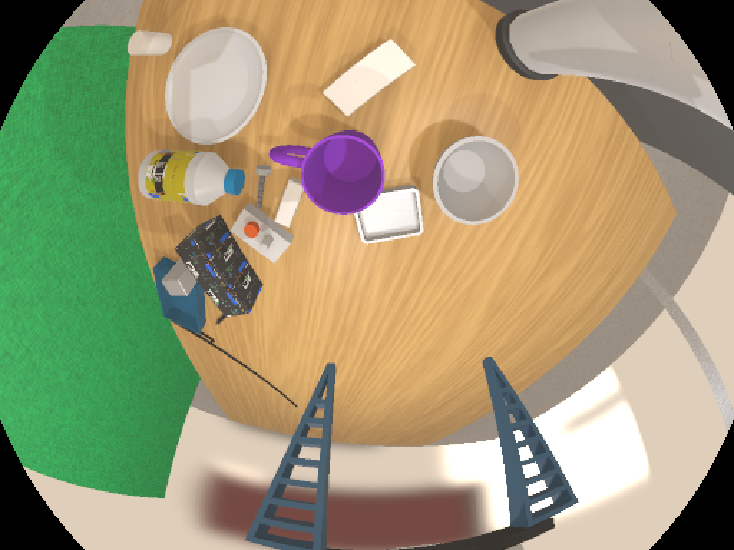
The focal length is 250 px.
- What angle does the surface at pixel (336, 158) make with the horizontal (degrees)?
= 0
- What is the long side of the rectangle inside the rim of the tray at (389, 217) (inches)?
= 3
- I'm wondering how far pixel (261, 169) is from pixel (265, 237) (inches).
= 3
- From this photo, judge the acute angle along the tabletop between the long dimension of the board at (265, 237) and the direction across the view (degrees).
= 45
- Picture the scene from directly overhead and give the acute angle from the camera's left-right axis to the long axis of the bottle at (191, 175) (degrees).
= 14
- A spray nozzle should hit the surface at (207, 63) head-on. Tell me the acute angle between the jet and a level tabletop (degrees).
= 89
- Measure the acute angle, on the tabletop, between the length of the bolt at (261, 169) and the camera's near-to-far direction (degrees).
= 17
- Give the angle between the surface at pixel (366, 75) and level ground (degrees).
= 0
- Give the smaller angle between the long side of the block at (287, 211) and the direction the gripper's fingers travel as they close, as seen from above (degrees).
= 62
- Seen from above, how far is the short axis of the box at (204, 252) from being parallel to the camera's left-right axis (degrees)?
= 17
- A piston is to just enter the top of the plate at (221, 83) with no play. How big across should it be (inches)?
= 5
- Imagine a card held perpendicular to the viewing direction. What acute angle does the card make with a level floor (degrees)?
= 39
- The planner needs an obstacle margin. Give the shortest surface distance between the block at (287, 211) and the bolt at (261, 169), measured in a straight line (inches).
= 1
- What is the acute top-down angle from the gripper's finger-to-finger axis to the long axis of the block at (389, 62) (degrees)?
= 41
